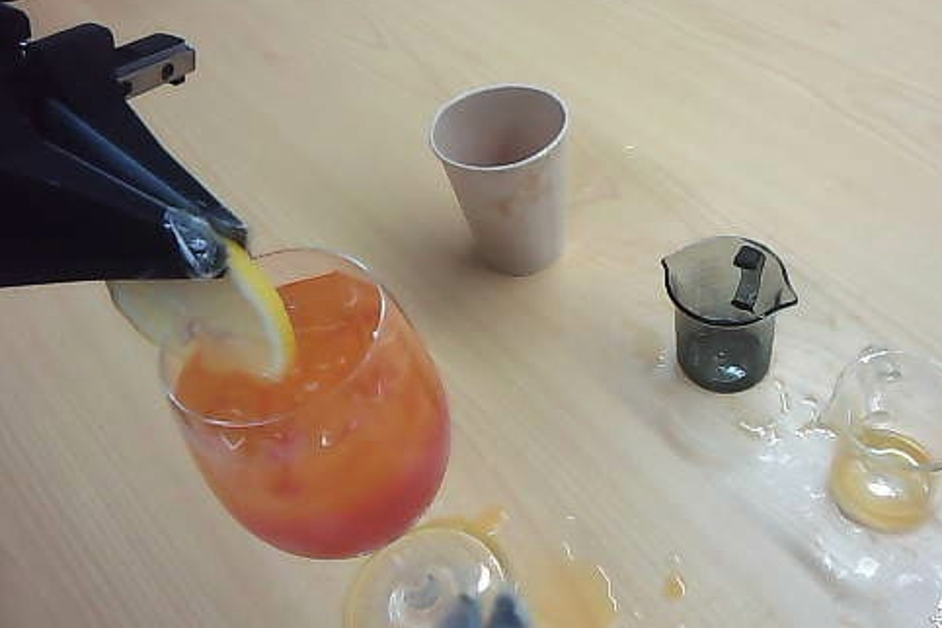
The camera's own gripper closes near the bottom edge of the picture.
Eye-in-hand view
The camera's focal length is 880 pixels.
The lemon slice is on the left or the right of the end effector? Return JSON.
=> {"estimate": "left"}
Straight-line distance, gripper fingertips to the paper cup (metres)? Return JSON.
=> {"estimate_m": 0.434}
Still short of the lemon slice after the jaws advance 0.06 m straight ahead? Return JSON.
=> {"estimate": true}
